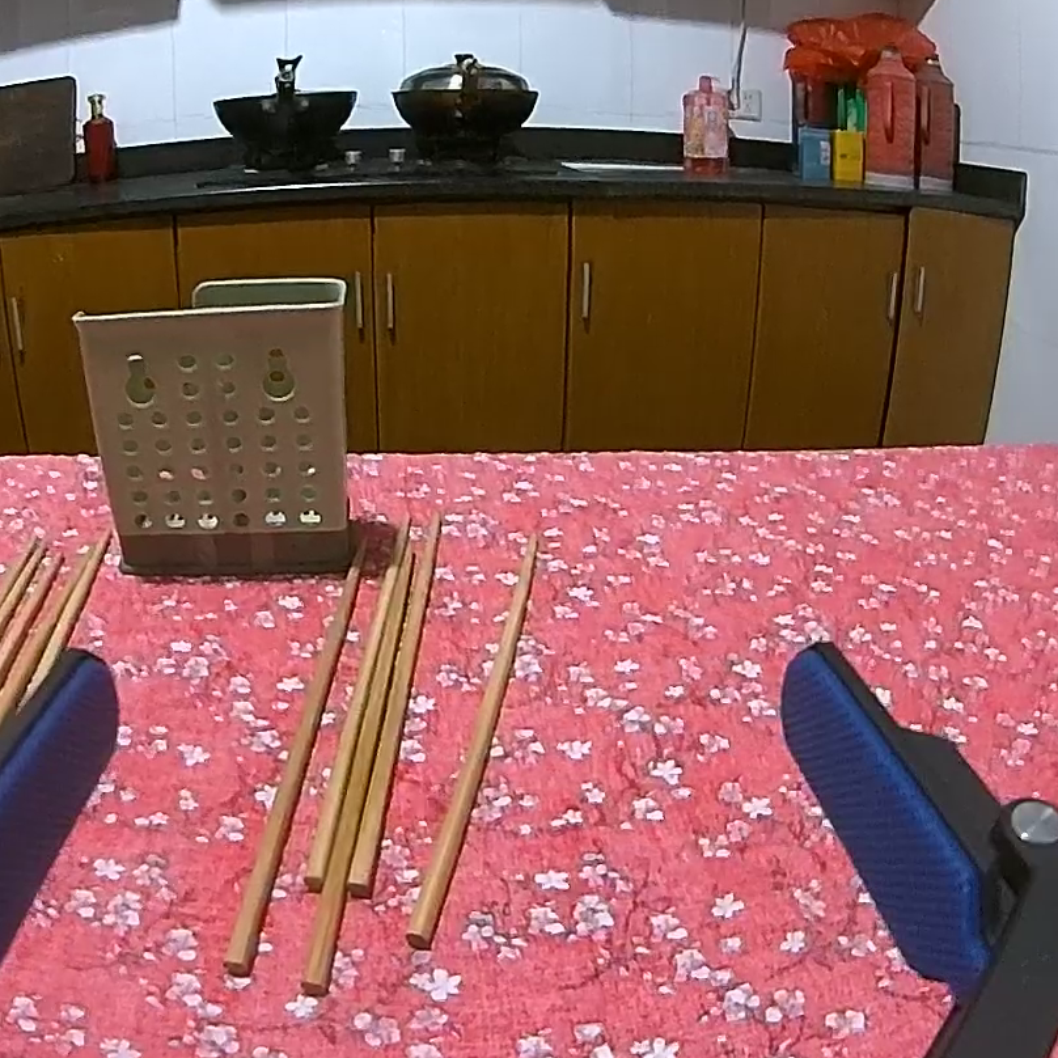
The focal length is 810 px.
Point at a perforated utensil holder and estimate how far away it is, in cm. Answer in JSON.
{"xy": [219, 403], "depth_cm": 37.9}
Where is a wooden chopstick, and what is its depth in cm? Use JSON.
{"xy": [241, 953], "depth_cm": 19.5}
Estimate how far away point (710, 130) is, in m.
1.91
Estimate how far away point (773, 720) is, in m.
0.30
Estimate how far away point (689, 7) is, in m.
1.89
